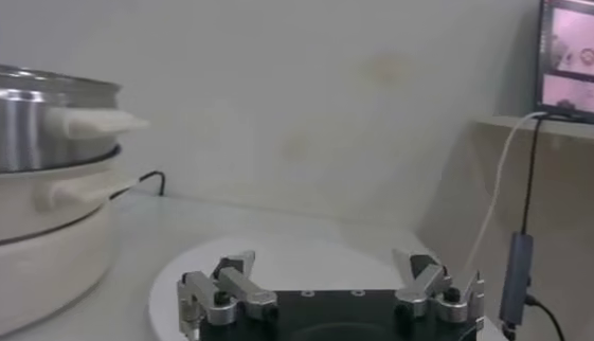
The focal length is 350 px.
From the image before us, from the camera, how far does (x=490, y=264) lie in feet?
2.477

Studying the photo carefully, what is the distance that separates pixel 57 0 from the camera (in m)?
0.646

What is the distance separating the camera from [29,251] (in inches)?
11.65

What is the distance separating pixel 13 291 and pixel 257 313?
269mm

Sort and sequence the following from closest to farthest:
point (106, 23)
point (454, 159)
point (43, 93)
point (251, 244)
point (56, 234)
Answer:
point (43, 93) < point (56, 234) < point (251, 244) < point (106, 23) < point (454, 159)

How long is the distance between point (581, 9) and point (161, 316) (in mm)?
884

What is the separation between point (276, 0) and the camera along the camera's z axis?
0.669m

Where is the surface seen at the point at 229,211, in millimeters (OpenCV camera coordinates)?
(-133, 81, 692)

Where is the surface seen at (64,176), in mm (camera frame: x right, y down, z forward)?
(-200, 5, 303)

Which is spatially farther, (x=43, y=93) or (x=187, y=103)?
(x=187, y=103)

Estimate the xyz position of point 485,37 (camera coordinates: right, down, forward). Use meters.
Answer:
(0.380, -0.267, 0.691)

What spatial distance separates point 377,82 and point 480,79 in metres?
0.213

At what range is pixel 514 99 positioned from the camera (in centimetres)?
70.8

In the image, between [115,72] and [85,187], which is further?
[115,72]

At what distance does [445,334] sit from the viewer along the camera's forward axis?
0.136m

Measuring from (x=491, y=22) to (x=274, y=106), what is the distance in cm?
46.7

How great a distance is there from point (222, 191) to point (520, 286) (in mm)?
542

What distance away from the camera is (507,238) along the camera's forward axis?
74.3 centimetres

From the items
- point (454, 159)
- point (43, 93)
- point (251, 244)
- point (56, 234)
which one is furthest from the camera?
point (454, 159)

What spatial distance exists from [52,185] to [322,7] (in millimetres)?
563

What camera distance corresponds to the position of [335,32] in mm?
684

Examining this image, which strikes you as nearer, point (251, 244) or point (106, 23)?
point (251, 244)

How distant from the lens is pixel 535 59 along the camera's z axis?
640mm
